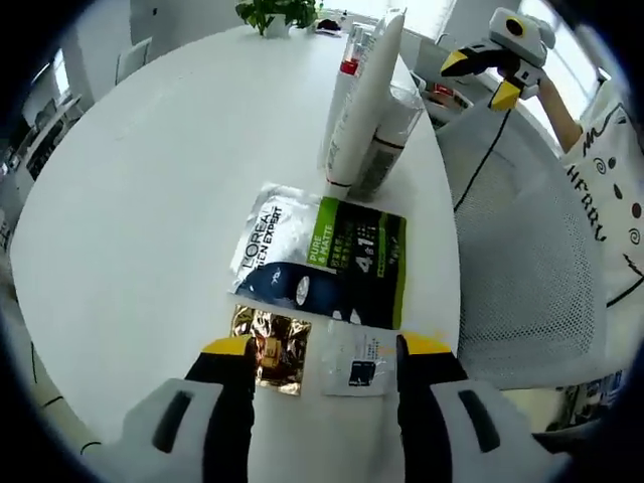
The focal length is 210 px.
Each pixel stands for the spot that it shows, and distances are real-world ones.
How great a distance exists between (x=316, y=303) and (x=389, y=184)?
16.8cm

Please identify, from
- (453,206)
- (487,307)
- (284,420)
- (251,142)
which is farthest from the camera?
(453,206)

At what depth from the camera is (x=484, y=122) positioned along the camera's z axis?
0.785 feet

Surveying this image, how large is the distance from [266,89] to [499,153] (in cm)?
41.0

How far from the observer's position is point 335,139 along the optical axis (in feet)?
0.504

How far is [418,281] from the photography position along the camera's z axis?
0.198m

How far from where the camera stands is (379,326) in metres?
0.172

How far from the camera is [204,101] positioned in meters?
0.278

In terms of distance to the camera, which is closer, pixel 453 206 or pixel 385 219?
pixel 385 219

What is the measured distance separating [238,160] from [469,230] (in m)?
0.304

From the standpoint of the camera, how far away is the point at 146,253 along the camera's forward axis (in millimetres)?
158

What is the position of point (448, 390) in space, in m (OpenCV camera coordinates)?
(0.043, 0.053, 0.052)

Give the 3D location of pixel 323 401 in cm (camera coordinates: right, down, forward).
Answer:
(-0.3, 13.0, 13.6)

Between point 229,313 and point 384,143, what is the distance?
187 mm

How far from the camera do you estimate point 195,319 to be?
0.146 m

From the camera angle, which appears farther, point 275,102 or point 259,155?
point 275,102

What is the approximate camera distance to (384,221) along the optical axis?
0.218m

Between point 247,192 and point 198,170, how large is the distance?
0.077 meters

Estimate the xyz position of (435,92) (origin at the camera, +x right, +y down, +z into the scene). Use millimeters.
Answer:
(890, -1221, 1258)

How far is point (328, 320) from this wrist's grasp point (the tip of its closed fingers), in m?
0.046

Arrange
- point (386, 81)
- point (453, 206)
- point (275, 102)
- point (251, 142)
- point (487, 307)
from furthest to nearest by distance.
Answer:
point (275, 102), point (453, 206), point (251, 142), point (487, 307), point (386, 81)

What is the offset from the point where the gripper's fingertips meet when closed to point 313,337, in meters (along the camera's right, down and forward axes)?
(-0.008, 0.028, 0.035)

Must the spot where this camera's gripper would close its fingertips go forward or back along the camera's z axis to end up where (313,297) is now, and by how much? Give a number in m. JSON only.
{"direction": "forward", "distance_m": 0.048}

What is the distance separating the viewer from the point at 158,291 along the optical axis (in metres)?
0.147

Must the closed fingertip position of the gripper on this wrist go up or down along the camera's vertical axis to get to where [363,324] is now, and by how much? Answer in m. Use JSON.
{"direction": "down", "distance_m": 0.021}

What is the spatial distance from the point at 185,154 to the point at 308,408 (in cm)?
31.3
